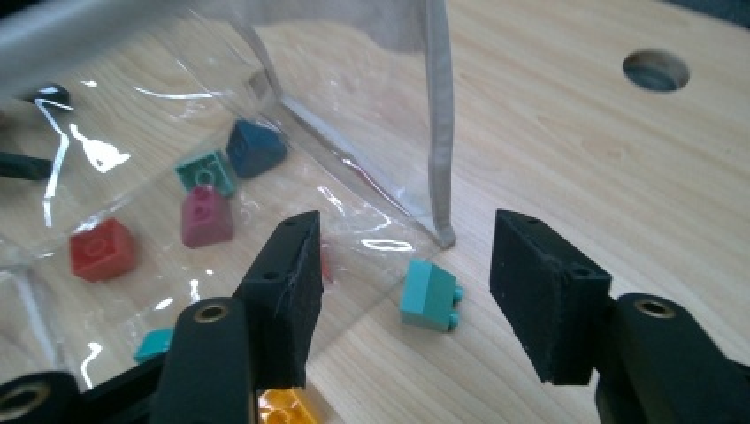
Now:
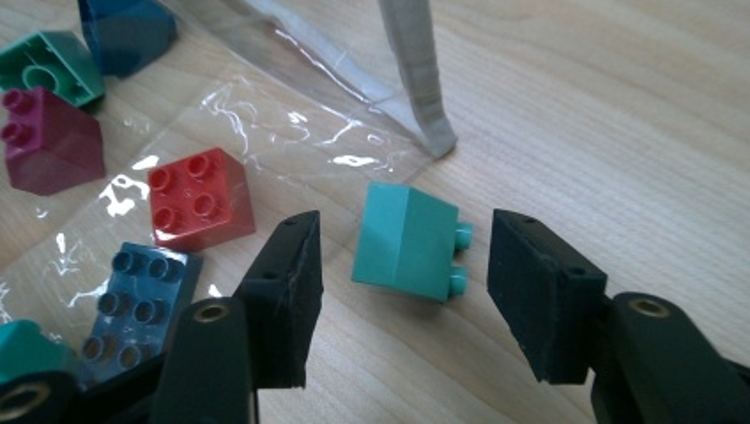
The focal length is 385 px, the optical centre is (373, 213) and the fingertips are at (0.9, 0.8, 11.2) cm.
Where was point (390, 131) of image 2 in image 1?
[417, 230]
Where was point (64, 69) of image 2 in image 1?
[220, 173]
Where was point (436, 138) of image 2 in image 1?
[444, 237]
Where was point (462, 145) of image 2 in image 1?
[459, 242]
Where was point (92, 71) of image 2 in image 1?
[232, 175]
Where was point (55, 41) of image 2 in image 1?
[219, 157]
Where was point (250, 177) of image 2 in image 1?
[327, 248]
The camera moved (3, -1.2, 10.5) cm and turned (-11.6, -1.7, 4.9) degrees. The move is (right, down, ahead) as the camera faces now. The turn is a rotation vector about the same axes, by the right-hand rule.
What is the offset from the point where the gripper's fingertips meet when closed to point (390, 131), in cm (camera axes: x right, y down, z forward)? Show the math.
Same point in image 1: (417, 230)
Lens distortion: small
Corrected for the turn = (417, 230) rotated by (11.6, 1.7, -4.9) degrees = (427, 147)
Parallax in x = 427 - 390 = 37 px
Pixels from centre = 427 - 373 = 54 px
Depth = (focal length × move right - pixels from centre × move ahead) / parallax = (385 × 3 - 54 × 10.5) / 37 = (1155 - 567) / 37 = 588 / 37 = 15.9 cm
Right of the camera = (x - centre x) × depth / focal length = (390 - 373) × 15.9 / 385 = 0.7 cm
Down from the camera = (y - centre y) × depth / focal length = (131 - 213) × 15.9 / 385 = -3.4 cm
Offset = (right, down, depth) - fingertips = (0.7, -3.4, 15.9) - (0.9, 0.8, 11.2) = (-0.2, -4.2, 4.7) cm
Between the fingers? no
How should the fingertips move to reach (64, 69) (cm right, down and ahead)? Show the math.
Same point in image 1: (220, 173)
Lens distortion: small
Corrected for the turn = (220, 173) rotated by (11.6, 1.7, -4.9) degrees = (221, 106)
Parallax in x = 221 - 64 = 157 px
Pixels from centre = 221 - 373 = -152 px
Depth = (focal length × move right - pixels from centre × move ahead) / parallax = (385 × 3 - (-152) × 10.5) / 157 = (1155 - (-1596)) / 157 = 2751 / 157 = 17.5 cm
Right of the camera ≈ -14.2 cm
Down from the camera ≈ -6.7 cm
Offset = (right, down, depth) - fingertips = (-14.2, -6.7, 17.5) - (0.9, 0.8, 11.2) = (-15.1, -7.5, 6.3) cm
Between the fingers? no
